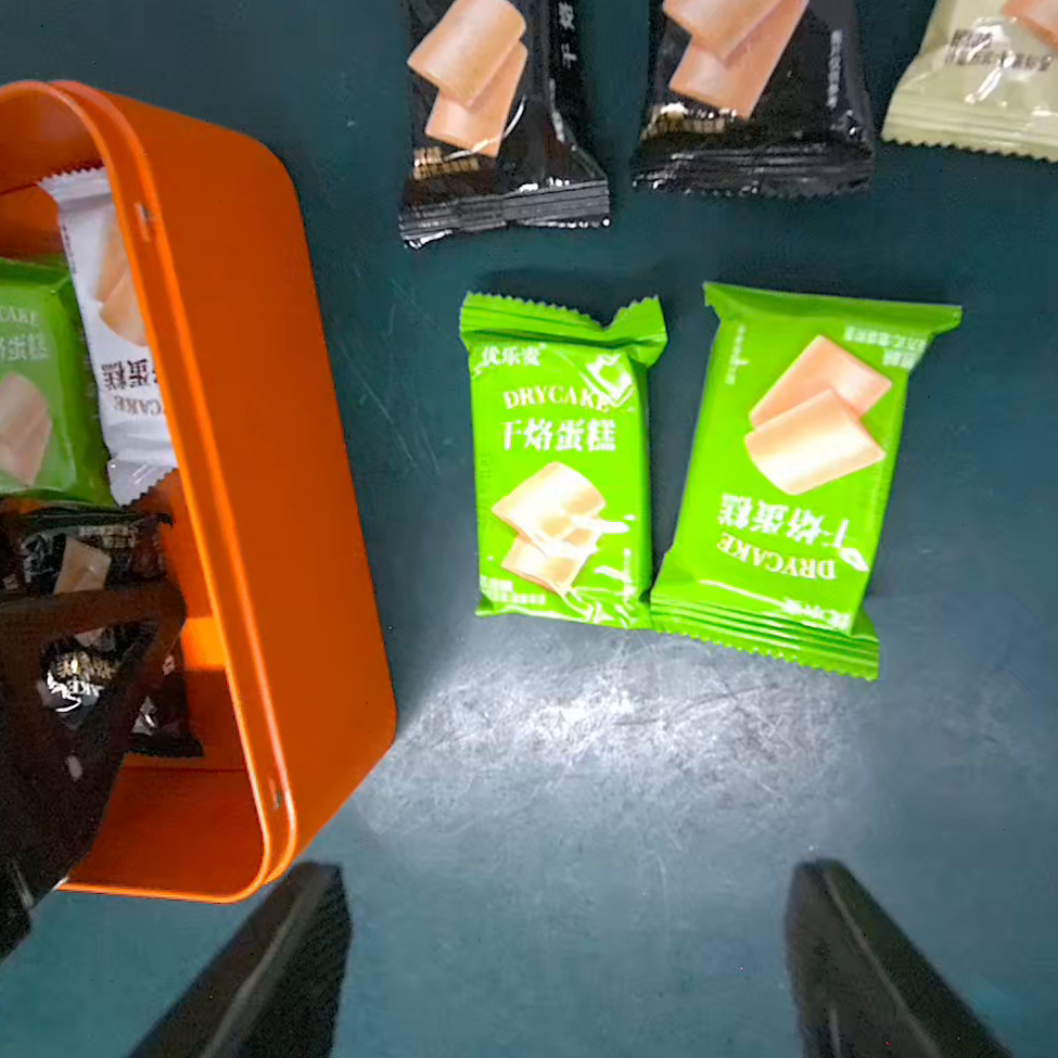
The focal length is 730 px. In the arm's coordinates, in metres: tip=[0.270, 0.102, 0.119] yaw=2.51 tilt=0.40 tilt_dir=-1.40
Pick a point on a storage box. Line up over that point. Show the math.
Storage box: at (264, 494)
Where the gripper would land: (670, 640)
Gap right in the image ≈ -0.098 m
Gap up in the image ≈ 0.035 m
Image right, in the arm's axes = (cos(yaw), sin(yaw)) = (cos(2.51), sin(2.51)) = (-0.807, 0.590)
Image up, in the arm's axes = (-sin(yaw), cos(yaw)) = (-0.590, -0.807)
Move = gap right × image right + gap up × image up = -0.098 × (-0.807, 0.590) + 0.035 × (-0.590, -0.807) = (0.058, -0.086) m
Target = tip + move = (0.270, 0.102) + (0.058, -0.086) = (0.328, 0.016) m
Length of the move = √(0.058² + (-0.086)²) = 0.104 m
Lined up to begin with (within 0.02 m)? 0.104 ≥ 0.02, so no
